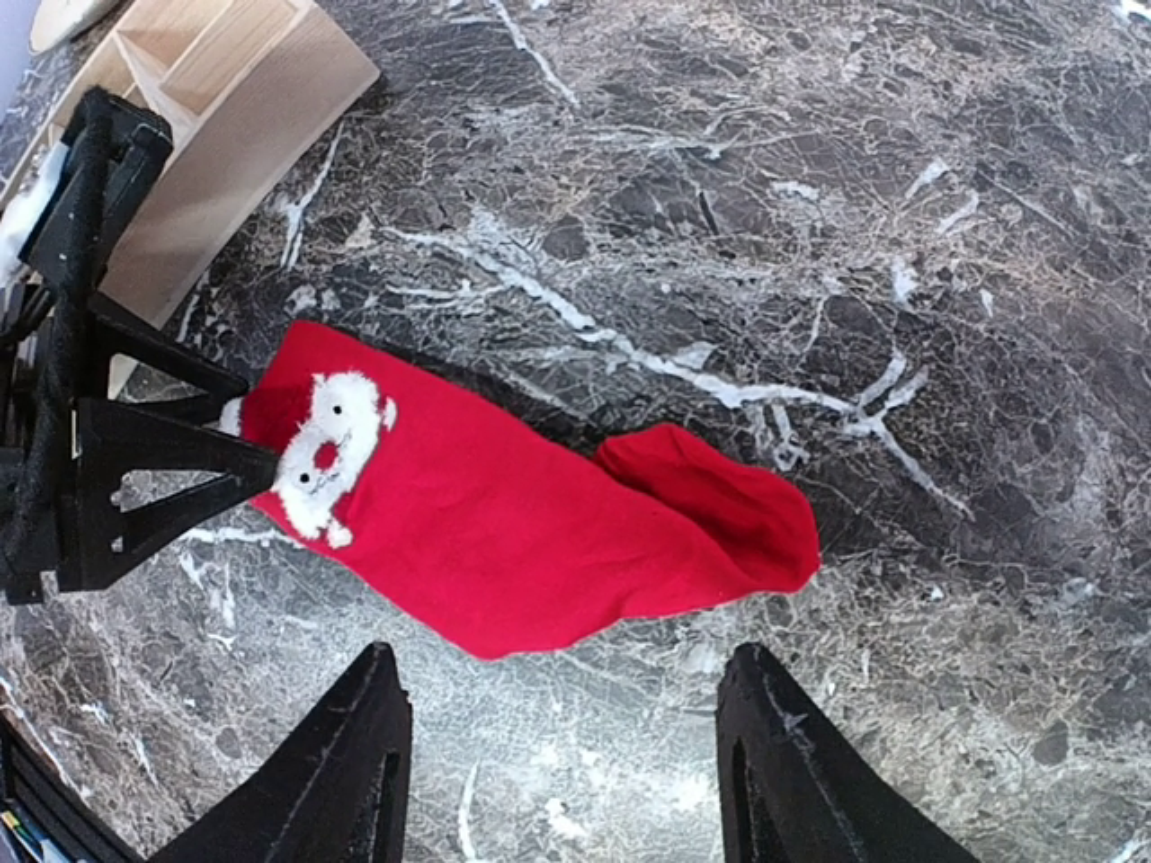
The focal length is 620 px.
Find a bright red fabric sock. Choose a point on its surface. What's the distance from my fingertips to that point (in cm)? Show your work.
Where the fingertips would meet: pixel (566, 652), depth ≈ 8.1 cm
Bright red fabric sock: pixel (513, 543), depth ≈ 18.8 cm
Forward = object depth - fingertip depth = 18.8 - 8.1 = 10.7 cm
Right of the fingertips ≈ -1.5 cm
Down from the fingertips ≈ 0.4 cm
Distance = √(forward² + right² + down²) = √(10.7² + (-1.5)² + 0.4²) = 10.8 cm
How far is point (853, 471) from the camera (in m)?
0.175
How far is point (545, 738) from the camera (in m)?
0.192
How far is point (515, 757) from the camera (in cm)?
19.4
